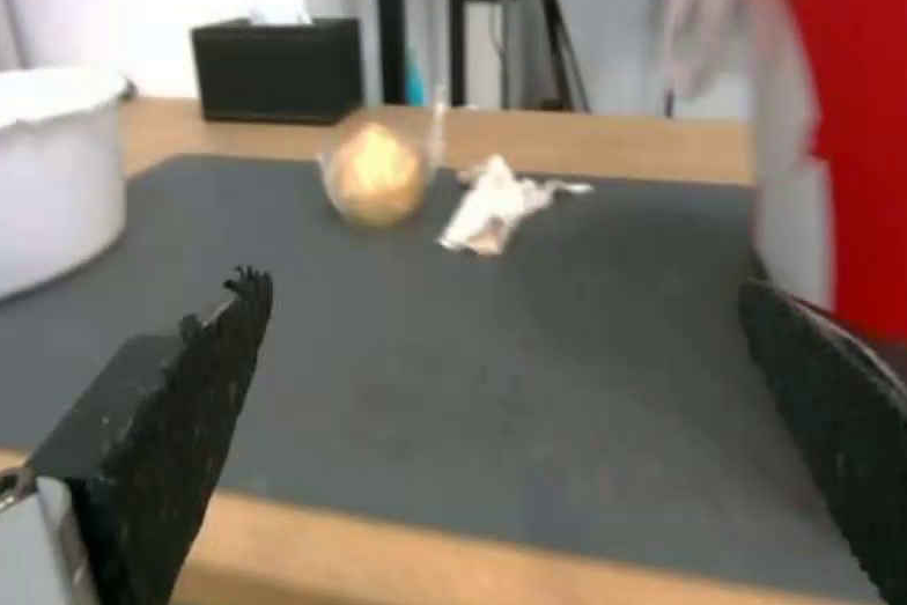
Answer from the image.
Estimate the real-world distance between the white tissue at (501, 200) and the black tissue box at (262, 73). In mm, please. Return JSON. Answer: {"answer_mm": 451}
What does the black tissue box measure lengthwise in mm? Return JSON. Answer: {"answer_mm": 224}
